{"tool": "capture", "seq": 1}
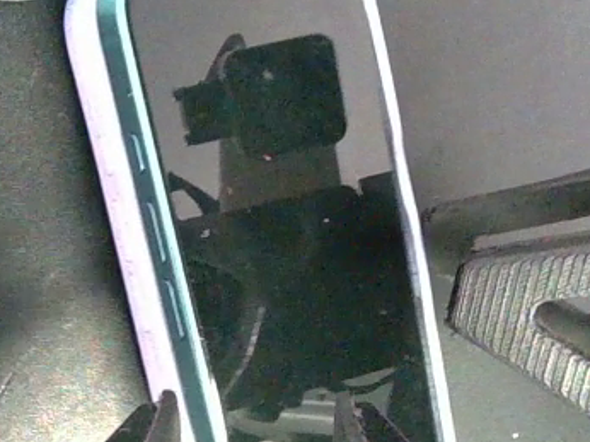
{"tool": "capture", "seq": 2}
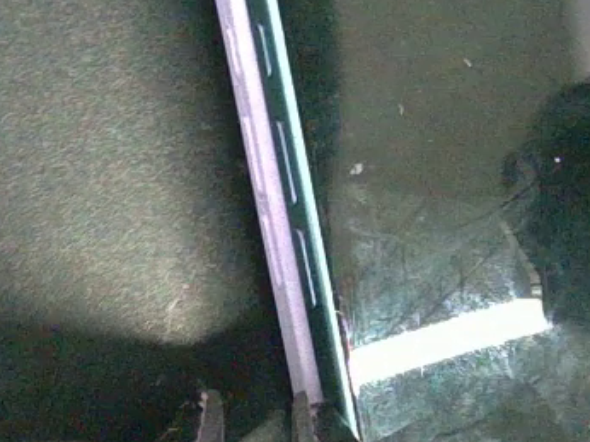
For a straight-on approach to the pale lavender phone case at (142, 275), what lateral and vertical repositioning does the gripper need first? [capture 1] 22 millimeters left, then 5 millimeters up
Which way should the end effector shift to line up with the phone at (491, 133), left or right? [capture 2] right
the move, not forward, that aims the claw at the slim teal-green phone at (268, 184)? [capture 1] 2 millimeters right, then 16 millimeters up
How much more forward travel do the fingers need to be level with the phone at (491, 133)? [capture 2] around 41 millimeters
